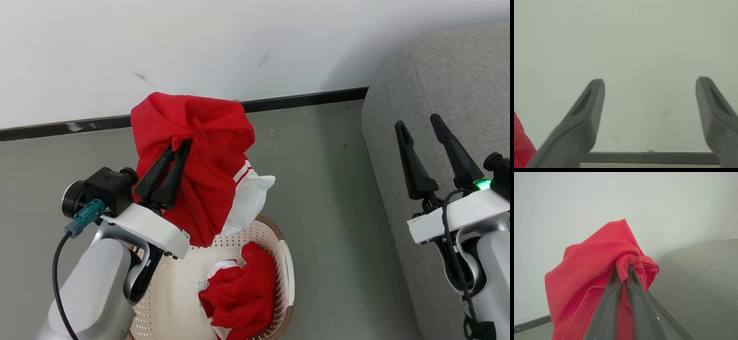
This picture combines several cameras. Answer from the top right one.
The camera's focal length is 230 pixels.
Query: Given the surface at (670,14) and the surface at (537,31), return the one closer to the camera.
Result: The surface at (670,14).
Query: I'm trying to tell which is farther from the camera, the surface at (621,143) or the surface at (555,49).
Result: The surface at (621,143).
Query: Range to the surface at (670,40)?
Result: 45.6 centimetres.
